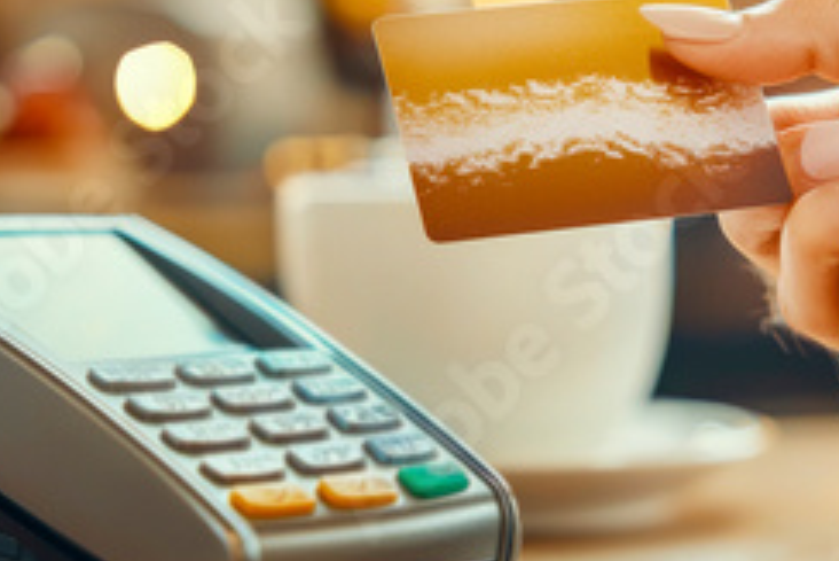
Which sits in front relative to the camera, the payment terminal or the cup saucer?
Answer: The payment terminal
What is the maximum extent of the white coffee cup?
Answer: 0.109 m
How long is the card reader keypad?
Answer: 0.079 m
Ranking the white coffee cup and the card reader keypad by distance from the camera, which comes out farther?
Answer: The white coffee cup
